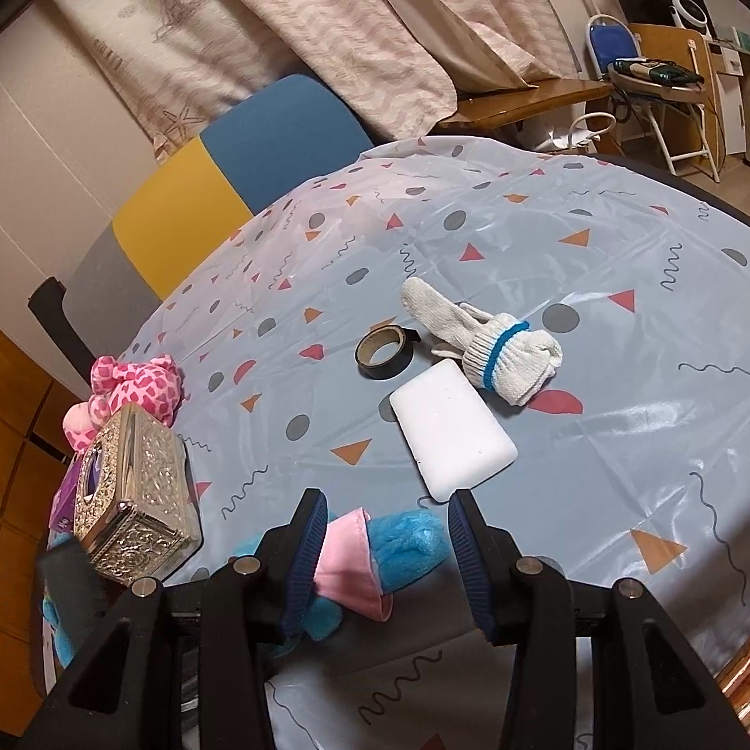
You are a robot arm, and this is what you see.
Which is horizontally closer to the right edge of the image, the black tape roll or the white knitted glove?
the white knitted glove
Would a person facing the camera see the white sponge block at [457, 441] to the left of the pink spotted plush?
yes
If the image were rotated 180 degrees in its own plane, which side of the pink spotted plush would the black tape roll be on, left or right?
left
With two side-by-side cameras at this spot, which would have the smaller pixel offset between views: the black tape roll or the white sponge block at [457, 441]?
the black tape roll
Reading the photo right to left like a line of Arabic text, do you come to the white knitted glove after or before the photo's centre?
before
